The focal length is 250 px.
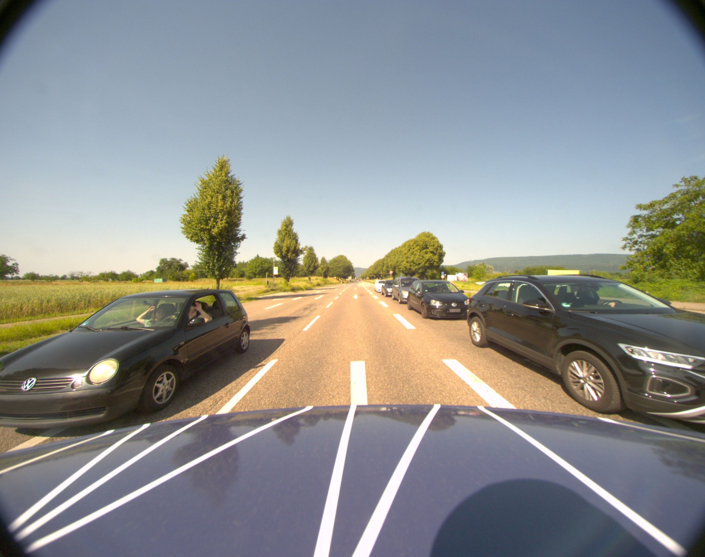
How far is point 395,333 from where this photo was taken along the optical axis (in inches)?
294

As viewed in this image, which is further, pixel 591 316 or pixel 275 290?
pixel 275 290

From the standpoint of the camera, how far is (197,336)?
3.67 m

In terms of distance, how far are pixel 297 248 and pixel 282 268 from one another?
396cm

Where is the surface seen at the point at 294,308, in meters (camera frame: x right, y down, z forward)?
(-3.42, 1.59, 14.23)

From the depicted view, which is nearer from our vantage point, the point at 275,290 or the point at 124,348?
the point at 124,348

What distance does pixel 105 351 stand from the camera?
2.95 metres

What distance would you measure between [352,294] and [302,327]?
1710 centimetres

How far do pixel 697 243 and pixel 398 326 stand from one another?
29.6 m

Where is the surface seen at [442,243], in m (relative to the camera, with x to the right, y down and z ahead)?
(27.18, -11.80, 76.36)

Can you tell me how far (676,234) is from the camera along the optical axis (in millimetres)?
20596

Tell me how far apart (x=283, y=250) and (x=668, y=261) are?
41178 millimetres

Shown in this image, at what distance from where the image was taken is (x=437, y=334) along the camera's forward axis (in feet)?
23.9

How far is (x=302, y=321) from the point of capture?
10.2 metres

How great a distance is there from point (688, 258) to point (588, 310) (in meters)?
29.0

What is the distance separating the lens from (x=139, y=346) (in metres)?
3.10

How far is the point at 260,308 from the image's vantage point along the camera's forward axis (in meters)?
15.0

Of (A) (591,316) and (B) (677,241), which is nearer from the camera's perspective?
(A) (591,316)

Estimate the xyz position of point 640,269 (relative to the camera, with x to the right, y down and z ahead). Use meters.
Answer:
(26.38, -1.06, 22.74)

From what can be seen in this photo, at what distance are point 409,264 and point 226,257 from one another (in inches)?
2543

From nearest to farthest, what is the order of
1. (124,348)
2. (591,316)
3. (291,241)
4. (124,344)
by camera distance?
1. (124,348)
2. (124,344)
3. (591,316)
4. (291,241)

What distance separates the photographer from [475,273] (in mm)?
79744

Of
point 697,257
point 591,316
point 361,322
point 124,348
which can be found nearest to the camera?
point 124,348
